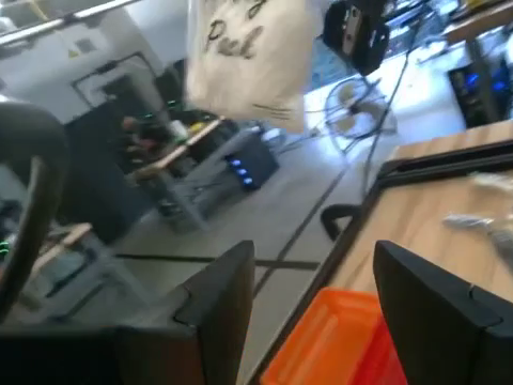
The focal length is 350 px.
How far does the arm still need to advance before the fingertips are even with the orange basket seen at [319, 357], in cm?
Approximately 27.0 cm.
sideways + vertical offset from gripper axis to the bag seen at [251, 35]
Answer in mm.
Aligning the claw with the bag seen at [251, 35] in the end effector's frame takes 29 mm left and 72 mm up.
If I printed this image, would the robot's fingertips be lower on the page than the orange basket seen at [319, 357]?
No.
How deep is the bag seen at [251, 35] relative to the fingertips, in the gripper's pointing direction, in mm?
95 mm in the pointing direction.
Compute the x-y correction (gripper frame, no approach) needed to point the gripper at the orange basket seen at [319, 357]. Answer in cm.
It's 3.0 cm right and 31.1 cm down in the gripper's frame.
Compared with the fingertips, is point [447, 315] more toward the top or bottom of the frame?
Point [447, 315] is nearer the bottom of the frame than the fingertips.
